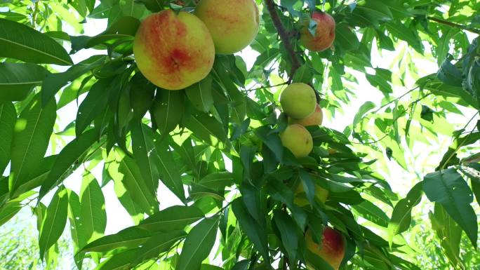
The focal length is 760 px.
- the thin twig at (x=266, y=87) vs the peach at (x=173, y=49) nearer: peach
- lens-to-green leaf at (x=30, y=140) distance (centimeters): 79
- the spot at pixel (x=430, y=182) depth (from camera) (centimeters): 79
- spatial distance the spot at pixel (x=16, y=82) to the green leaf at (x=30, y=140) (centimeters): 8
